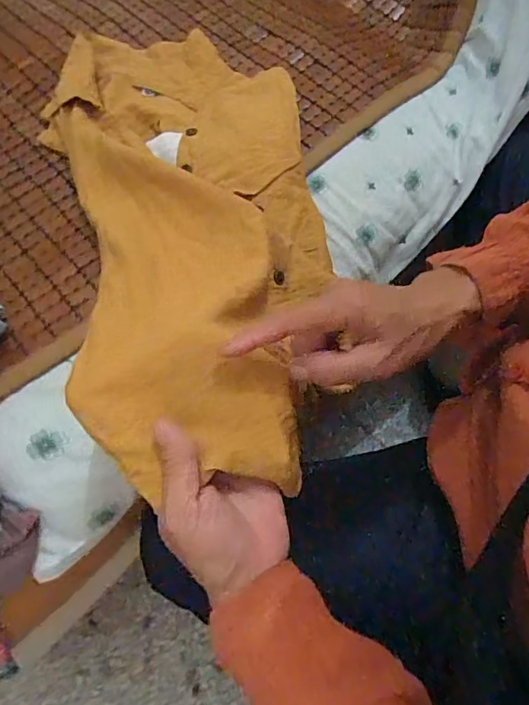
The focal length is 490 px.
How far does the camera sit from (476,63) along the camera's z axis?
22.47 inches

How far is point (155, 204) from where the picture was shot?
0.463 meters

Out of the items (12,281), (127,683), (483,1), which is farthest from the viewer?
(127,683)

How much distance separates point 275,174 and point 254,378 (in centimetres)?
25.5

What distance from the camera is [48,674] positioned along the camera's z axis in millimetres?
749

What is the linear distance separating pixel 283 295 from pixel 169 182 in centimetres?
15.8

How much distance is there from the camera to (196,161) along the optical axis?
478 mm

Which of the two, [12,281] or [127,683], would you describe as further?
[127,683]

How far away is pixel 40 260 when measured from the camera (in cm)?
51.1

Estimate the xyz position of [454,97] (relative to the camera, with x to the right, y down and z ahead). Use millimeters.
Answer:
(243, -328, 584)

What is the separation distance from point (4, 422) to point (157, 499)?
0.219 m

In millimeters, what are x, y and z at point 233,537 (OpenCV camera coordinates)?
(-16, 100, 285)

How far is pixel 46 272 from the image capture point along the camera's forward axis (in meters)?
0.502

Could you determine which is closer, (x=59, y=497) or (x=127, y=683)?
(x=59, y=497)

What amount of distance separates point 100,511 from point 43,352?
0.152m

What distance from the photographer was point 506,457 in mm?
324

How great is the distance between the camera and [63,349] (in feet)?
1.547

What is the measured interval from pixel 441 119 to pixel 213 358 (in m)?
0.474

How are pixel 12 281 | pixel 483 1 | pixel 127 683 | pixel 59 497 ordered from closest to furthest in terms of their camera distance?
pixel 59 497, pixel 12 281, pixel 483 1, pixel 127 683

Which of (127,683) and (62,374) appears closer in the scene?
(62,374)

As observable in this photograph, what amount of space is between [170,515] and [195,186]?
309 mm

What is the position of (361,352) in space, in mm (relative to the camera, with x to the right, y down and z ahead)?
(59, -1, 296)

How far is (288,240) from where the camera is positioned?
1.531 ft
